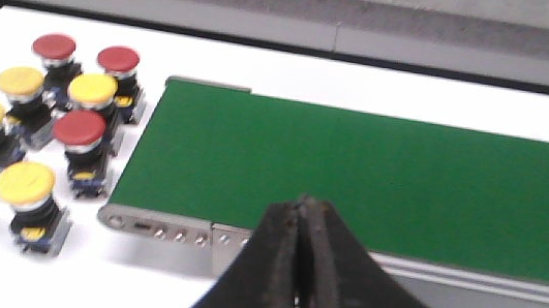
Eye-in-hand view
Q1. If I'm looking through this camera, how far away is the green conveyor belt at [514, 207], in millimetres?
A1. 396

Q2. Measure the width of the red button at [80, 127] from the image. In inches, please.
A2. 1.5

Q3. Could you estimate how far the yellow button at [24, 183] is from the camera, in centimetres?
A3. 35.5

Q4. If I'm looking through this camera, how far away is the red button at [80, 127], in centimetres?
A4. 39.8

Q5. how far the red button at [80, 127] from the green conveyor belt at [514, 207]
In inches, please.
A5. 13.5

